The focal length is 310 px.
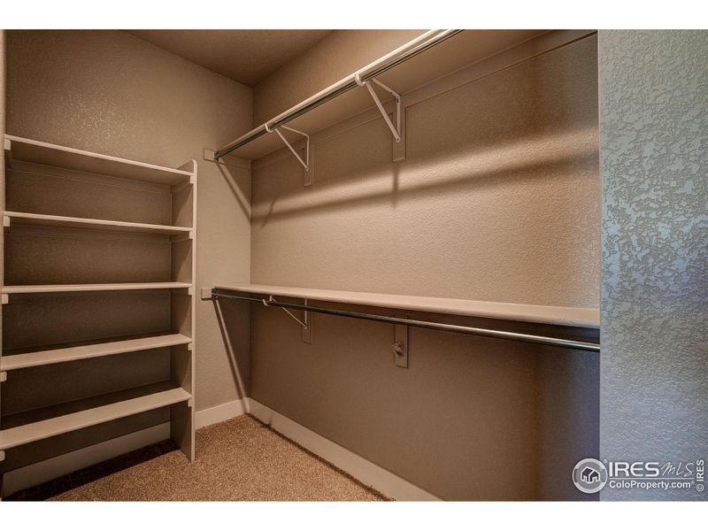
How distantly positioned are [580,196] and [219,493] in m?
2.07

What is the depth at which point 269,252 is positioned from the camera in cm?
232

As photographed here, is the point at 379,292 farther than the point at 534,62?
Yes

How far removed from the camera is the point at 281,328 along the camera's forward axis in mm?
2195

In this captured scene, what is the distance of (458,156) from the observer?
1312 millimetres

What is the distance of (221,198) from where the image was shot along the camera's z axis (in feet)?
7.64

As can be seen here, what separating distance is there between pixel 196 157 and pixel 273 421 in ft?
6.51

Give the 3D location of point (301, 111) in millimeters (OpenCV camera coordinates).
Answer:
(-275, -801, 1609)

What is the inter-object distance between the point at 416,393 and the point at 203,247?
1762 millimetres

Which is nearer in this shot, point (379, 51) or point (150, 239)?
point (379, 51)

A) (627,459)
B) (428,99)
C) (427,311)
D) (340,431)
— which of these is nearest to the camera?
(627,459)

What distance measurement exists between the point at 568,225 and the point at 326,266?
4.06 feet

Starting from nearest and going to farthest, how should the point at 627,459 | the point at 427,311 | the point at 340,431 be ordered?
the point at 627,459 < the point at 427,311 < the point at 340,431

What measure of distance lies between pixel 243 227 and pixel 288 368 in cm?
115

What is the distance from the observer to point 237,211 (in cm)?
243

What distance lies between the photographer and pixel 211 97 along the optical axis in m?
2.30

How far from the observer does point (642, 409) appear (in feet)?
1.95

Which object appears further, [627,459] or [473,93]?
[473,93]

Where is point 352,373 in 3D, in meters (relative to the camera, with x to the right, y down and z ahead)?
(-0.01, 0.60, 1.72)

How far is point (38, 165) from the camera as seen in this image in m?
1.64

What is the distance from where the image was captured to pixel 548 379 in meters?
1.08

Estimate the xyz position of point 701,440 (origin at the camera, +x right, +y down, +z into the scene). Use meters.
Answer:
(0.62, 0.31, 0.55)

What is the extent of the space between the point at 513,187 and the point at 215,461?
215 centimetres
